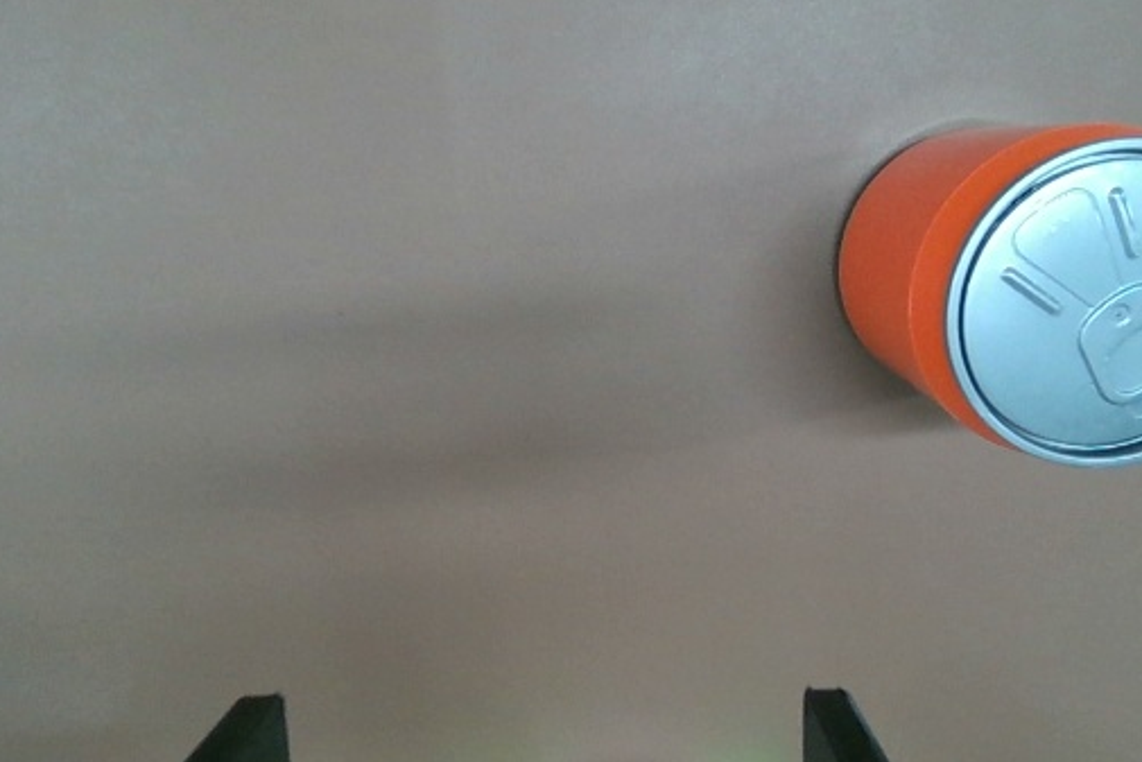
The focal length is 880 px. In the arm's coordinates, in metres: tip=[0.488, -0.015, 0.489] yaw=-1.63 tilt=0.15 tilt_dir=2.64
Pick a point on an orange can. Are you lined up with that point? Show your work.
Orange can: pixel (1052, 292)
Going straight down, the gripper lands at: (624, 303)
Error right in the image ≈ 0.214 m
Error up in the image ≈ 0.035 m
Image right, in the arm's axes = (cos(yaw), sin(yaw)) = (cos(-1.63), sin(-1.63)) = (-0.059, -0.998)
Image up, in the arm's axes = (-sin(yaw), cos(yaw)) = (0.998, -0.059)
Move = error right · image right + error up · image up = 0.214 · (-0.059, -0.998) + 0.035 · (0.998, -0.059) = (0.022, -0.216) m
Target = tip + move = (0.488, -0.015) + (0.022, -0.216) = (0.510, -0.231) m
Length of the move = √(0.022² + (-0.216)²) = 0.217 m
Lined up (within 0.02 m)? 0.217 ≥ 0.02, so no
